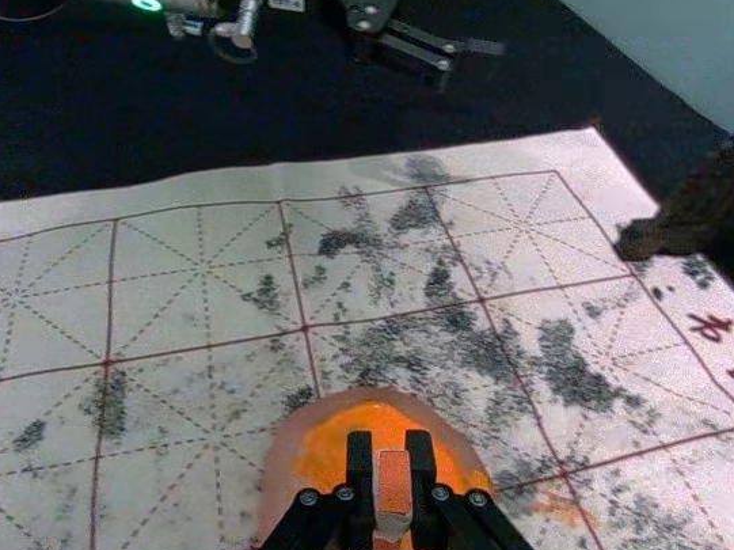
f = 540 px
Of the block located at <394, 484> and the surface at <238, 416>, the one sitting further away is the surface at <238, 416>.
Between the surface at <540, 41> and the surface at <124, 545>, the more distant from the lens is the surface at <540, 41>.
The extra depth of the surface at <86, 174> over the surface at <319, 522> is 22.1 centimeters.
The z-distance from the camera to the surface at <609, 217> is 34.7 centimeters.
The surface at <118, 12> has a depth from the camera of 49.3 centimeters.
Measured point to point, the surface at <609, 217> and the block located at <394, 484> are 27.2 centimeters apart.
